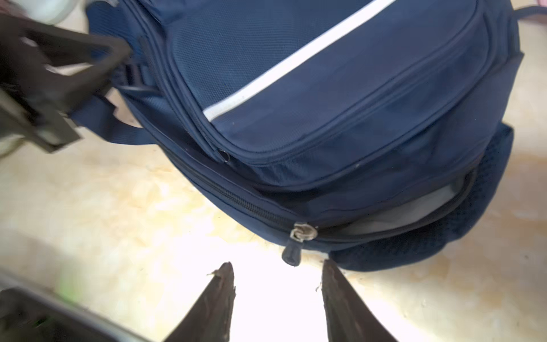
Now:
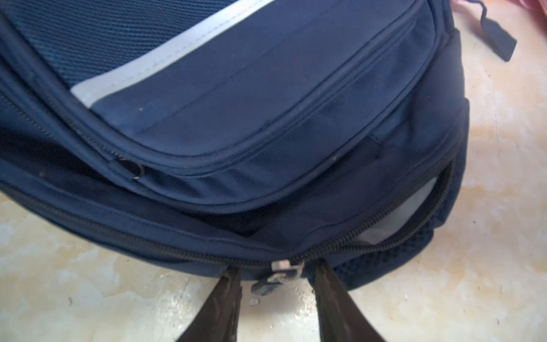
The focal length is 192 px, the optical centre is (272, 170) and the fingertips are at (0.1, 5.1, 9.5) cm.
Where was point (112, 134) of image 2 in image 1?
[218, 136]
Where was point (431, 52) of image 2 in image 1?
[476, 78]
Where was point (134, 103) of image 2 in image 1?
[230, 120]
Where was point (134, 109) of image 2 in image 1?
[230, 123]
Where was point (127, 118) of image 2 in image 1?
[226, 128]
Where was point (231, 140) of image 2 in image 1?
[279, 145]
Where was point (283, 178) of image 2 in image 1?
[314, 175]
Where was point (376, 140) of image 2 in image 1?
[403, 155]
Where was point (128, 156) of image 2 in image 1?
[223, 149]
